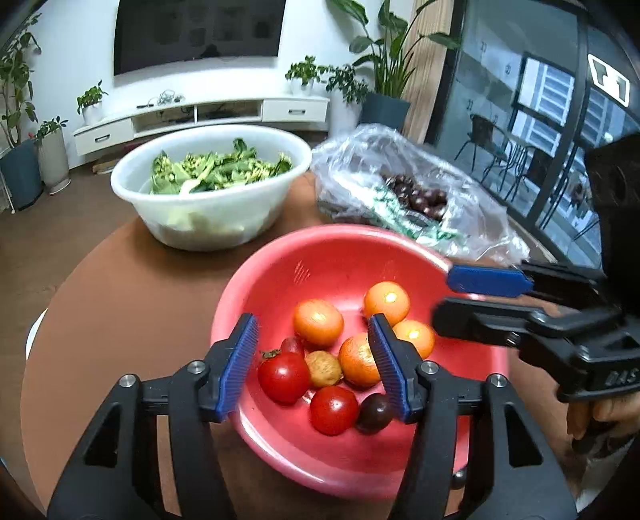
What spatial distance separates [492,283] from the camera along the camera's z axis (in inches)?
4.97

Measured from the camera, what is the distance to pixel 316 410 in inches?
5.00

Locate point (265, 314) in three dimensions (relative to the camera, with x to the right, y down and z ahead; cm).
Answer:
(-3.3, 4.0, 16.6)

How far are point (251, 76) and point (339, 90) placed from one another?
73.8 centimetres

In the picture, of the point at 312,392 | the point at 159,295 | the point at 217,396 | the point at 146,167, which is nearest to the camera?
the point at 217,396

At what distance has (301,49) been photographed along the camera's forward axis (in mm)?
1536

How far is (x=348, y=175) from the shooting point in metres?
0.26

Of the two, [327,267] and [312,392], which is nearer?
[312,392]

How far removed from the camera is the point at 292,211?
1.049 feet

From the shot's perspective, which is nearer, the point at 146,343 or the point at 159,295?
the point at 146,343

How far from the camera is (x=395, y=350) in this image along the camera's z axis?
8.8 cm

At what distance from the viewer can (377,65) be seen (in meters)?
1.63

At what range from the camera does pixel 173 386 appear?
0.210 ft

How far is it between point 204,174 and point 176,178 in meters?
0.04

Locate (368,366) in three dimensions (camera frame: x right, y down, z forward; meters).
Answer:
(0.037, 0.072, 0.149)

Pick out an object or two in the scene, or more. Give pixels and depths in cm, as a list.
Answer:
- round brown table [120, 299]: 18.3 cm
- red bowl [279, 272]: 17.9 cm

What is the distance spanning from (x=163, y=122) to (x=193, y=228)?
6.492 ft

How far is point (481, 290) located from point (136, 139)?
2.12 m
